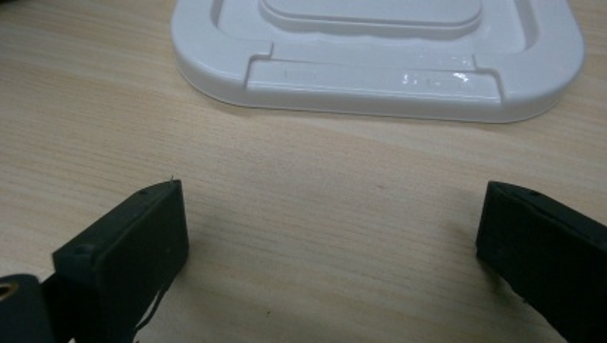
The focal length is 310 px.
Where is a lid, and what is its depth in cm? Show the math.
Pixel: (380, 57)
Opposite edges: (178, 61), (583, 61)
Size in pixels = 583 - 178 = 405 px
Real size ≈ 15.6 cm
Distance from the camera = focal length × real size / size in pixels = 310 × 15.6 / 405 = 11.9 cm
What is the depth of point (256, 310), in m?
0.090
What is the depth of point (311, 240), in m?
0.099
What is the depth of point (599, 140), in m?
0.116
